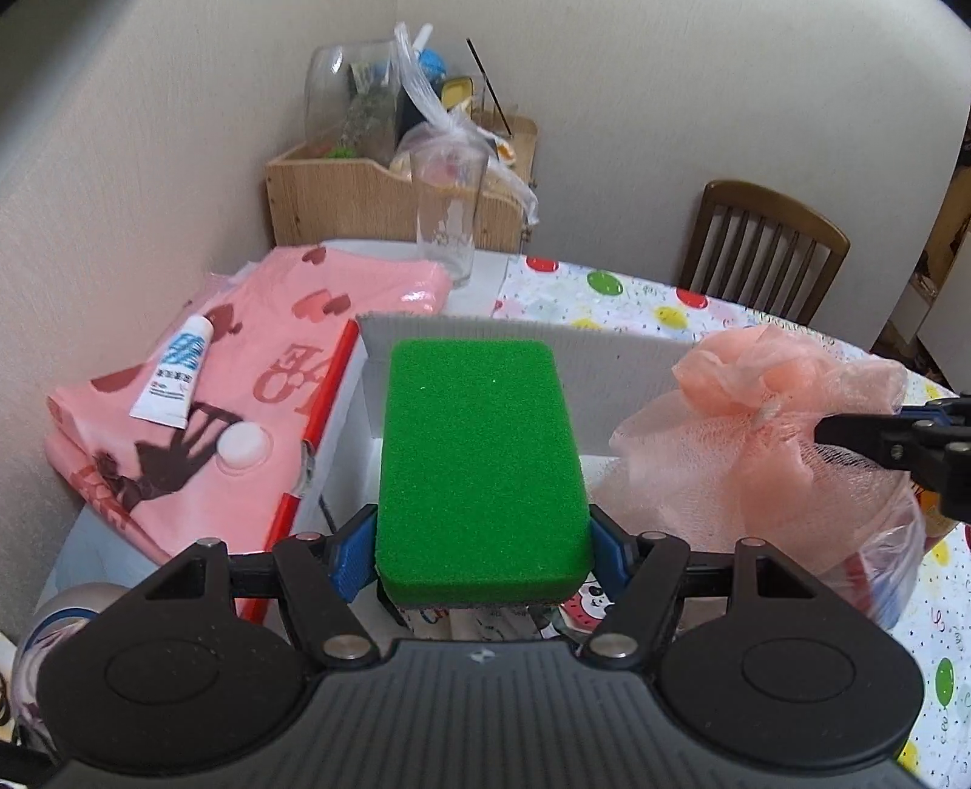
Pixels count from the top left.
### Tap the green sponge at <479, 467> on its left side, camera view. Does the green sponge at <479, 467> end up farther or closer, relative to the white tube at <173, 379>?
farther

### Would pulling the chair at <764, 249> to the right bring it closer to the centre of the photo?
no

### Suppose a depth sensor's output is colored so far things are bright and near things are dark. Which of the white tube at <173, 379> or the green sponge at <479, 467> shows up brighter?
the white tube

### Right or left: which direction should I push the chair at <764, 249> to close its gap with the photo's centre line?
left

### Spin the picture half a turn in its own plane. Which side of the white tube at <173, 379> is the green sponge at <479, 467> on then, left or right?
left

